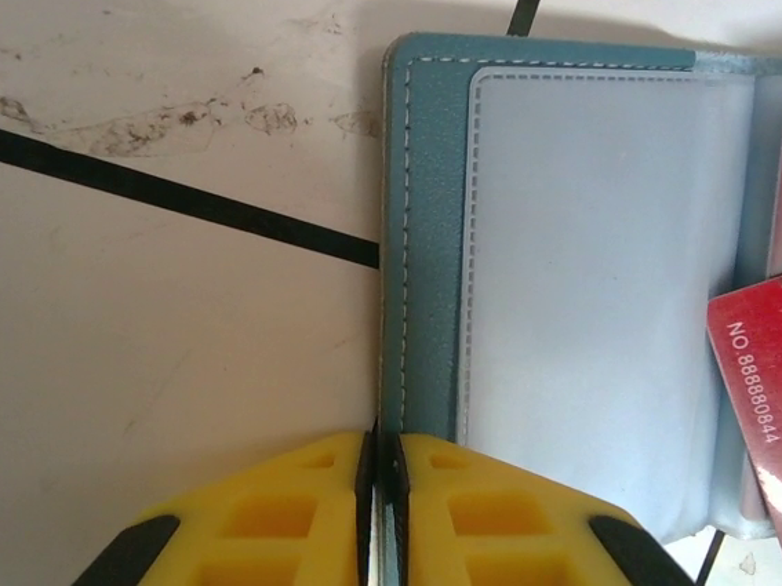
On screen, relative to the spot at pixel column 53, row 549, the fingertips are higher.
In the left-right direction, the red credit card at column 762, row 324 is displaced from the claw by 7.5 cm to the right.
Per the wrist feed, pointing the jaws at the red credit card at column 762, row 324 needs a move up.
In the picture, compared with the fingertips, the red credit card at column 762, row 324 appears higher.
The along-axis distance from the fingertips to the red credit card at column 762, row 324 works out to 2.2 cm.
